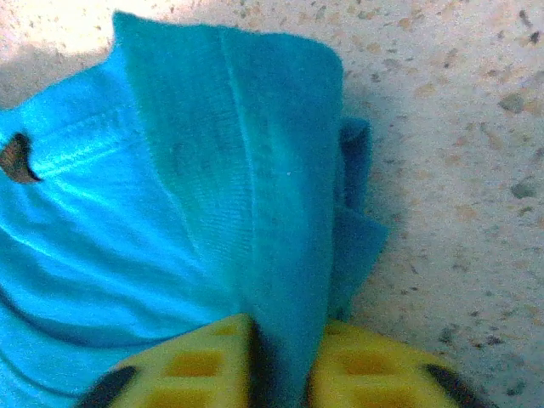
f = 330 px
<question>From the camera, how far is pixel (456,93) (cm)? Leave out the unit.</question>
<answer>7.0</answer>
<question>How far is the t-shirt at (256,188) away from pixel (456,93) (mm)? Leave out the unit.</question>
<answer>47</answer>
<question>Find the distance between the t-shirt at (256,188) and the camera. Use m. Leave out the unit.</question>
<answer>0.076</answer>
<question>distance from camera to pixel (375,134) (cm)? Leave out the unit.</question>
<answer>8.0</answer>
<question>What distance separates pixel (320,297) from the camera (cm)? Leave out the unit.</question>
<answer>7.2</answer>
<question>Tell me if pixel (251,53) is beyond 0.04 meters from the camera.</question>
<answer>Yes.</answer>
